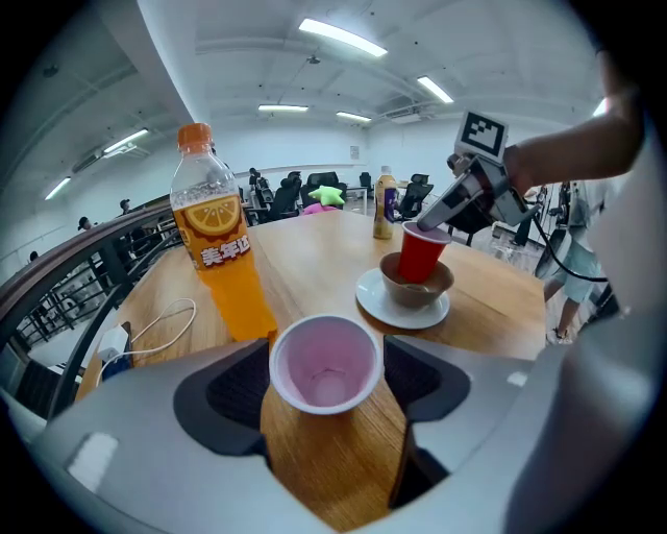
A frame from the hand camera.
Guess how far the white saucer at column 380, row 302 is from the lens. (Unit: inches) About 9.4 inches from the camera.
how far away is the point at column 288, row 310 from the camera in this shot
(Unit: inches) Approximately 9.7 inches.
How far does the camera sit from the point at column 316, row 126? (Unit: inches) 184.2 inches, roughly.
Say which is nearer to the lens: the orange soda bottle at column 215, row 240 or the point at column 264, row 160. the orange soda bottle at column 215, row 240
